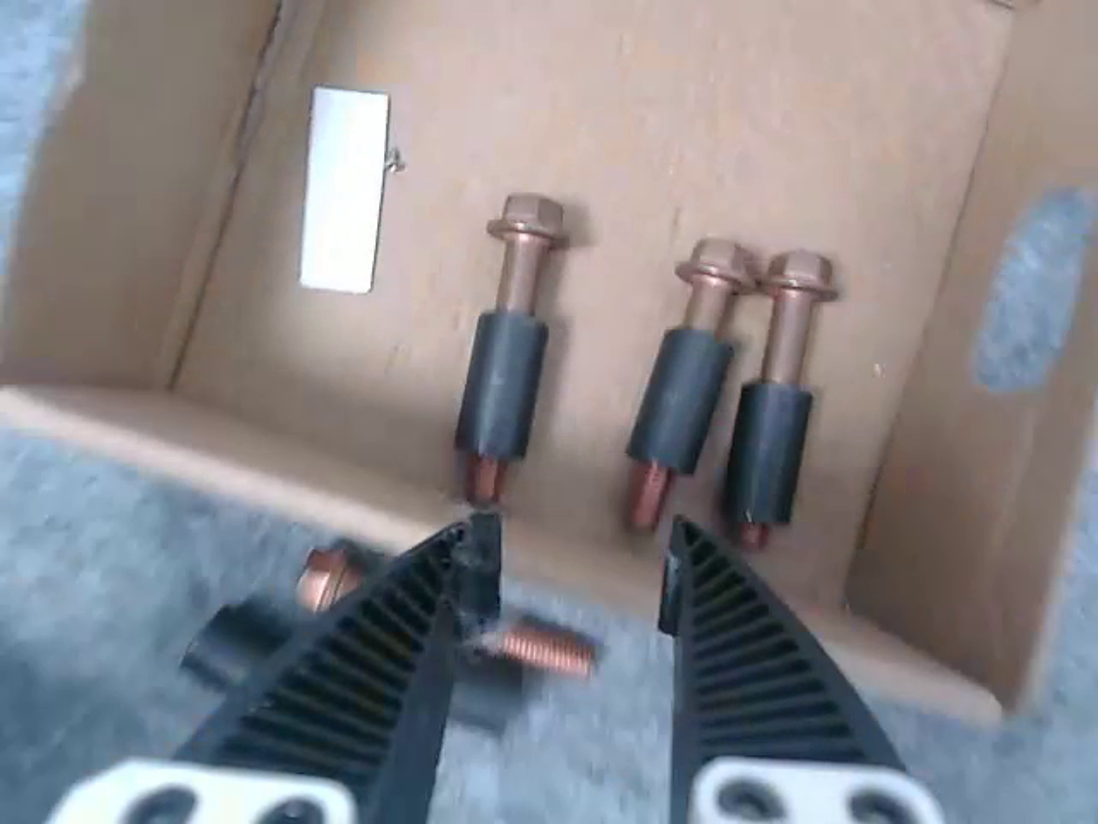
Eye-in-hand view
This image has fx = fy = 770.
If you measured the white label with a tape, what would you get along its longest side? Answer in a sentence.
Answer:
It's 2.0 inches long.
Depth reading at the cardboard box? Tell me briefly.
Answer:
Approximately 5.2 inches.
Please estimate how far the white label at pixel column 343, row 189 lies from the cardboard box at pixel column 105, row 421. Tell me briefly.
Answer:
Best guess: 3.5 inches.
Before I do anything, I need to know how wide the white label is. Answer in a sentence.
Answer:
I'd say 0.7 inches.
